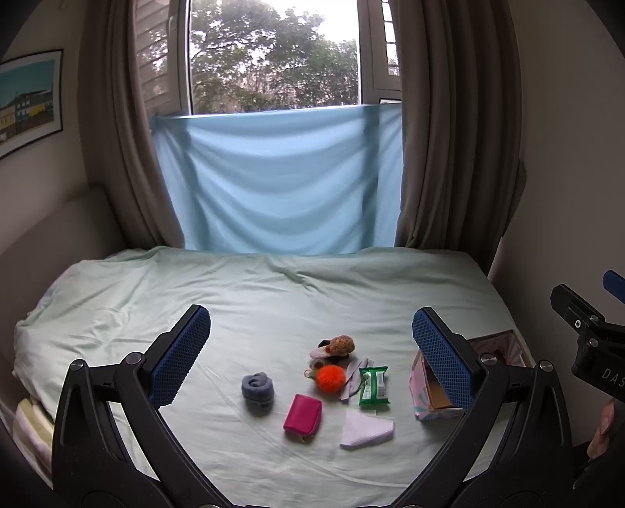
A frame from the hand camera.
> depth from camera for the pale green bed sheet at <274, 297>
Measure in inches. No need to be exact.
33 in
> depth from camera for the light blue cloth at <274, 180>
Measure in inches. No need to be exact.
44 in
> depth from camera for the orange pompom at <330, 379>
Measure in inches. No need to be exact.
20 in
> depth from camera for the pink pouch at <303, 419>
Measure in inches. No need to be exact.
17 in
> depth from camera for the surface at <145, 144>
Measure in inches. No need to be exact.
35 in
